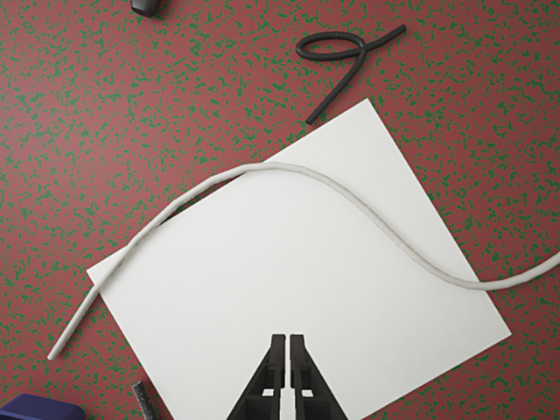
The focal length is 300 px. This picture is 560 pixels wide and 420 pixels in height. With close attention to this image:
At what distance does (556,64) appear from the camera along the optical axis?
224mm

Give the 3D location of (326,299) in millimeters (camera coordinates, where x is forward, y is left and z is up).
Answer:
(232, -37, -70)

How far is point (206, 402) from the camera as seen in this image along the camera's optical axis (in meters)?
0.24

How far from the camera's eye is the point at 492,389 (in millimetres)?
228

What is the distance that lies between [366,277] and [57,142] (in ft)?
0.89

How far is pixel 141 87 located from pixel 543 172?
12.55 inches

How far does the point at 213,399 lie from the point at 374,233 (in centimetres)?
18.3

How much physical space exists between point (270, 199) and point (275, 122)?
2.38 inches

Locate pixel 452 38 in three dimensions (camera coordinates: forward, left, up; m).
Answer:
(0.227, -0.132, 0.131)

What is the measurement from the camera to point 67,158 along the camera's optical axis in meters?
0.24

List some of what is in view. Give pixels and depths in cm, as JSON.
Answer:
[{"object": "bolt", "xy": [144, 401], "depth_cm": 23.1}]

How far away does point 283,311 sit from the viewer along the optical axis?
23.3 centimetres

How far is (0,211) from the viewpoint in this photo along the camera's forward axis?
0.796 feet

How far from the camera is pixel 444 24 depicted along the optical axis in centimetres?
22.7

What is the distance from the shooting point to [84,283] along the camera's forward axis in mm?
240
